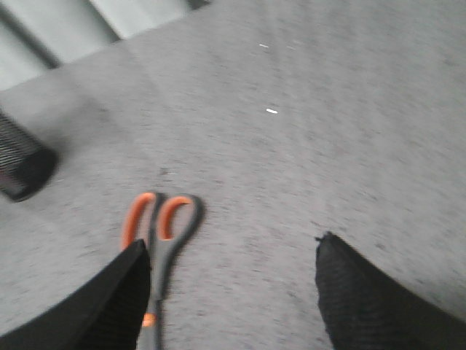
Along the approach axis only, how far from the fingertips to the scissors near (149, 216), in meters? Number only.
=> 0.197
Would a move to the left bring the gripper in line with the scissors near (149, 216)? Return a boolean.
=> true
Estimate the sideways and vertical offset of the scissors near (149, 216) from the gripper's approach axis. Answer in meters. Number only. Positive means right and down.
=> (-0.078, 0.089)
